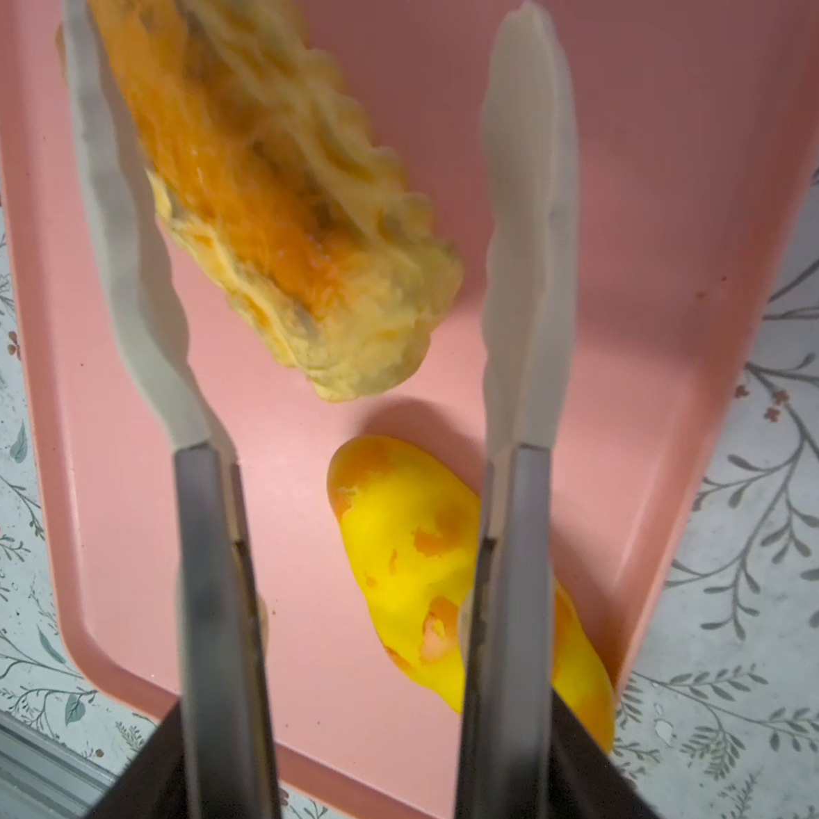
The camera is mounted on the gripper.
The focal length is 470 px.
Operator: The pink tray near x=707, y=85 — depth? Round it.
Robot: 0.12m.
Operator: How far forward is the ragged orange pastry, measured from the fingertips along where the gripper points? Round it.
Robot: 0.06m.
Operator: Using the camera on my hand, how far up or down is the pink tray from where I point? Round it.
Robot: Up: 0.10m.
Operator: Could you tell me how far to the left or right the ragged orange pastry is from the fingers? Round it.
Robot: Left: 0.02m.
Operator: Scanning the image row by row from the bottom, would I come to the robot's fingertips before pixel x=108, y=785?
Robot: No.
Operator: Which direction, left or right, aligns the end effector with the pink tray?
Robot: Right.
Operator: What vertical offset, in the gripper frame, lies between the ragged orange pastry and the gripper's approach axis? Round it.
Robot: Up: 0.08m.
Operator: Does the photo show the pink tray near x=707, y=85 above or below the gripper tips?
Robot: Above.
